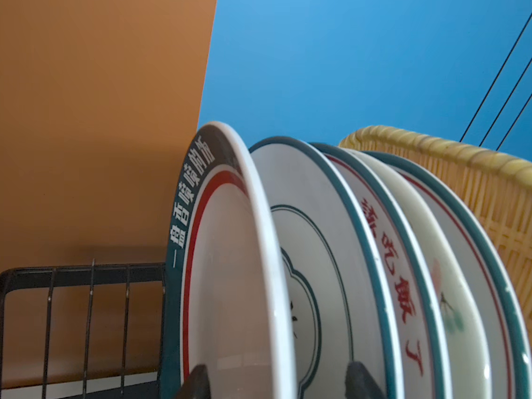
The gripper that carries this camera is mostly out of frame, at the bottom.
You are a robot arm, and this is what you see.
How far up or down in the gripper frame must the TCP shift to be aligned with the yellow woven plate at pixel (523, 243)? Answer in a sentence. It's 0.6 centimetres up.
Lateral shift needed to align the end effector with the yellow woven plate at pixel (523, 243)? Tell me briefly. 11.1 centimetres right, approximately.
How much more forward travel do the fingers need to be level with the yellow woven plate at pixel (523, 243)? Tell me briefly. Roughly 6.1 centimetres.
